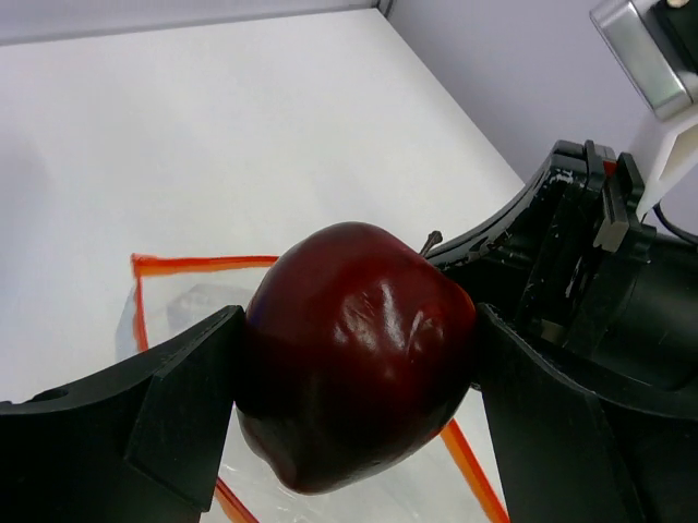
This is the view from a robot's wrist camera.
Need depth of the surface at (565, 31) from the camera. 52.8 centimetres.
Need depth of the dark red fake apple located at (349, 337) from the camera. 10.6 centimetres.
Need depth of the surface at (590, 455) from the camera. 7.2 centimetres.
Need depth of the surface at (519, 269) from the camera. 16.0 centimetres.
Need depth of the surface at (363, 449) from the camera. 10.9 centimetres.
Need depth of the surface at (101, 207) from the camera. 41.3 centimetres.
